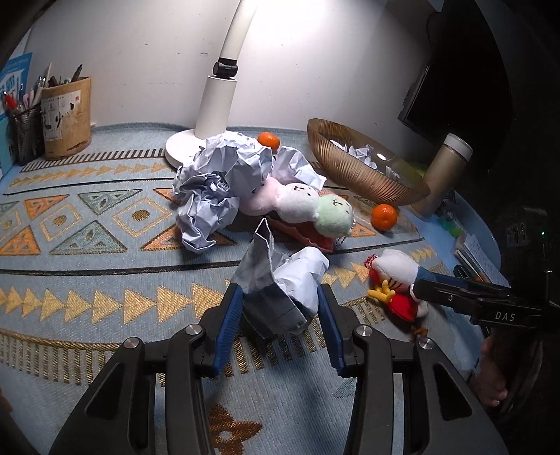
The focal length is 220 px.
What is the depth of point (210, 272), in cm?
16.5
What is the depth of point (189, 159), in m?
0.24
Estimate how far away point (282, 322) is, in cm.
10.9
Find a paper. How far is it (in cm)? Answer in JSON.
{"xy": [279, 285], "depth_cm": 10.6}
